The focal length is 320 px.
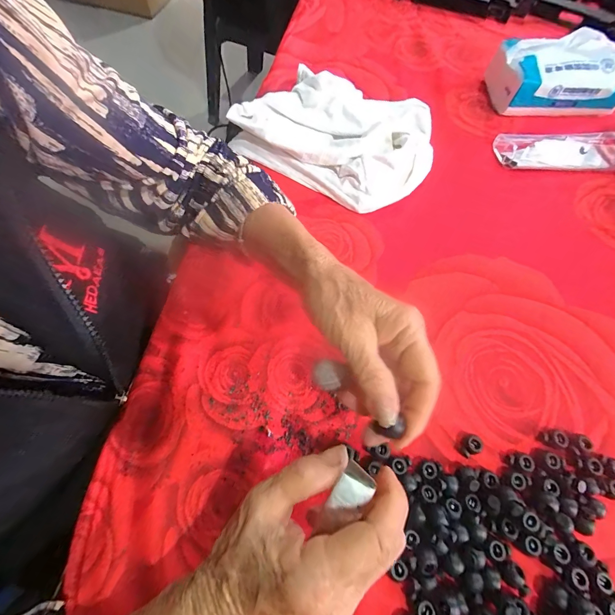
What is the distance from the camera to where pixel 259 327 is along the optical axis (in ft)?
0.996

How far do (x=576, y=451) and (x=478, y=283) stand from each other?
163 millimetres

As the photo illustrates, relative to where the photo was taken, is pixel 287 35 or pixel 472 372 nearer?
pixel 472 372

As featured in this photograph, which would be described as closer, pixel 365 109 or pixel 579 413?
pixel 579 413

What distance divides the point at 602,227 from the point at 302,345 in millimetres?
364

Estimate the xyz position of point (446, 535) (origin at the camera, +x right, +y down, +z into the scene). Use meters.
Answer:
(0.096, 0.157, 0.224)

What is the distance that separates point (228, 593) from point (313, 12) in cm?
72.6

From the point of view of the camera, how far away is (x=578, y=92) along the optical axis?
0.412 meters

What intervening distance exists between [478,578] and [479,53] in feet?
2.148

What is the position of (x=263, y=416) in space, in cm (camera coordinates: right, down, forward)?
(-3.6, 9.0, 26.9)

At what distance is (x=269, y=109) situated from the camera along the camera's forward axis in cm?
38.7

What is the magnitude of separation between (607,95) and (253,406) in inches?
22.54

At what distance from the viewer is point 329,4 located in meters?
0.552

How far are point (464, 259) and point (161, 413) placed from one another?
0.325m

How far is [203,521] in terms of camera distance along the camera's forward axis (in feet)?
0.775

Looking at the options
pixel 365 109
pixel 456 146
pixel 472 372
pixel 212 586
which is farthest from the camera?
pixel 456 146

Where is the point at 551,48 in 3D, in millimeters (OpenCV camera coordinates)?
(297, -316, 395)

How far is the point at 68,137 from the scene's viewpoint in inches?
8.07

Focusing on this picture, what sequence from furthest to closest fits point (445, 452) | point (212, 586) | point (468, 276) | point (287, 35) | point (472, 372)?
1. point (287, 35)
2. point (468, 276)
3. point (472, 372)
4. point (445, 452)
5. point (212, 586)

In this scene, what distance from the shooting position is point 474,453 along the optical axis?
0.260 m

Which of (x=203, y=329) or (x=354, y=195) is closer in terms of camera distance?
(x=203, y=329)

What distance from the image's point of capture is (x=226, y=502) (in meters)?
0.243

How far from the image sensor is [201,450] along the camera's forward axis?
25.1cm
